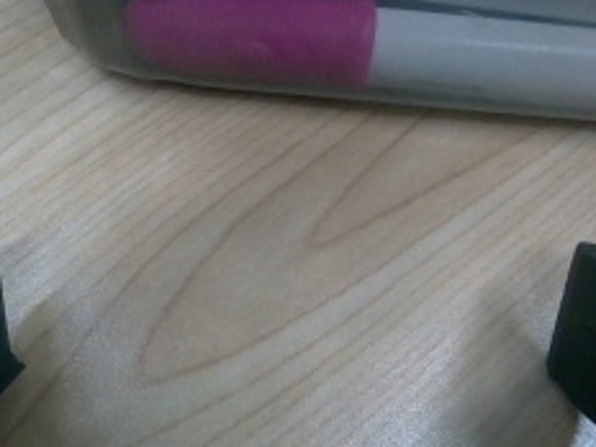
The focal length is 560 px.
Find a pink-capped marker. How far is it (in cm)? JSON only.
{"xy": [209, 32], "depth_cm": 10.5}
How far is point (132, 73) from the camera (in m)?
0.117
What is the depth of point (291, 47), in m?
0.105
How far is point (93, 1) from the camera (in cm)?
10.4
